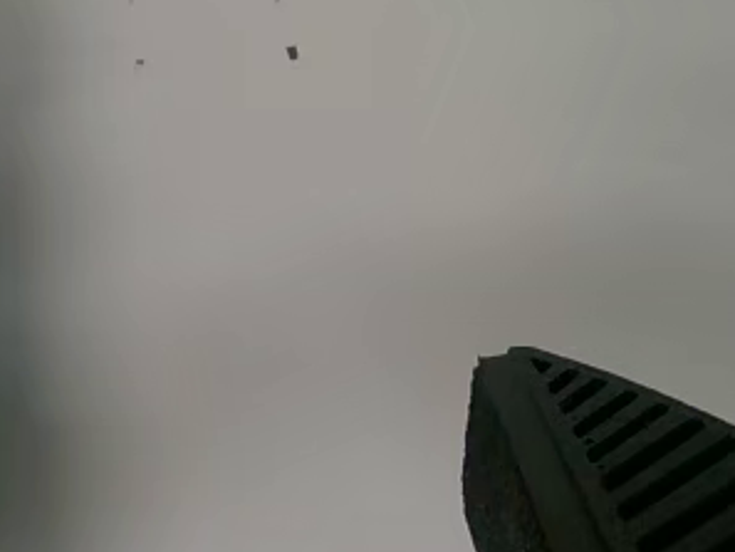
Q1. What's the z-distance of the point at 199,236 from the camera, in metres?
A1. Approx. 0.329 m

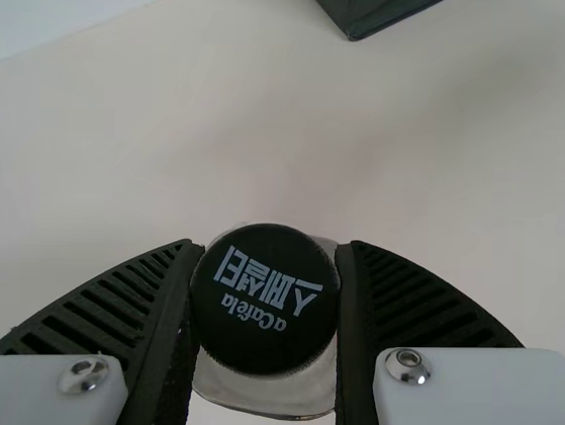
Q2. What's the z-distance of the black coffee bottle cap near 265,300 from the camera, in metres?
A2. Approx. 0.099 m

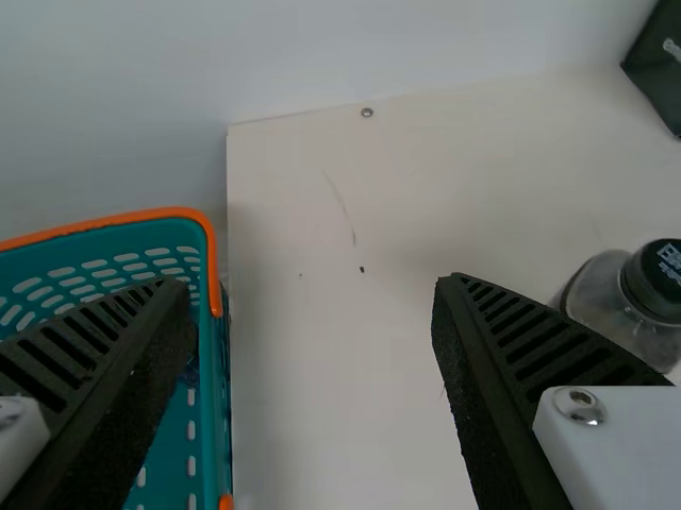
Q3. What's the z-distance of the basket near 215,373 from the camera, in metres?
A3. Approx. 0.304 m

